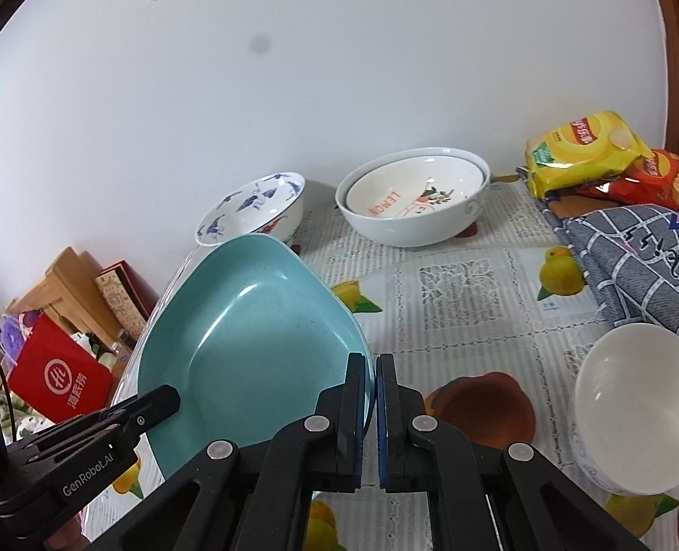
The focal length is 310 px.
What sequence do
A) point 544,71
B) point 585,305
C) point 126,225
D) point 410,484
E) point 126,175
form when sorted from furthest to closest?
point 126,225
point 126,175
point 544,71
point 585,305
point 410,484

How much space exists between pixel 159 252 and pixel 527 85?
2.643ft

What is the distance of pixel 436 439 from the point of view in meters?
0.07

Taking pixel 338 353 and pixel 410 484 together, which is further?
pixel 338 353

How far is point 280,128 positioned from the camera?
0.45 m

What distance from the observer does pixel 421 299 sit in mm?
305

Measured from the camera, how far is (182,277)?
51.3 cm

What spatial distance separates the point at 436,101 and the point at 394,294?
0.29m

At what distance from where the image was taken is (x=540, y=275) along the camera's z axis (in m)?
0.27

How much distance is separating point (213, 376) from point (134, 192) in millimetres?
606

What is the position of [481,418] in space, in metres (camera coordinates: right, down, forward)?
(0.099, 0.101, 0.186)

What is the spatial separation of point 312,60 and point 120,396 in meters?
0.56

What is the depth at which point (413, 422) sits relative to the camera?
71 millimetres

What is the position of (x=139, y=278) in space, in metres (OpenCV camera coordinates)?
(-0.550, 0.003, 0.722)

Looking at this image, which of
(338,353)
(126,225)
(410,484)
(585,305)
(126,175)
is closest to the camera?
(410,484)

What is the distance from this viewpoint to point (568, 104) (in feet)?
1.08

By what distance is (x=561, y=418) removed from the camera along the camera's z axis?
17.1 centimetres

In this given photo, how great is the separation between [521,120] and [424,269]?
0.976 feet

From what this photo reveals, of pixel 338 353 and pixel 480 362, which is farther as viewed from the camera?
pixel 480 362

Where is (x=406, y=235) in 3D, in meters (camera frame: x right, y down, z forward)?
(0.071, -0.043, 0.324)

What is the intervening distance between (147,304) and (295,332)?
802 millimetres

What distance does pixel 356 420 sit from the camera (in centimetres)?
7.9

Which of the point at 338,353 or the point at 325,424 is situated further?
the point at 338,353
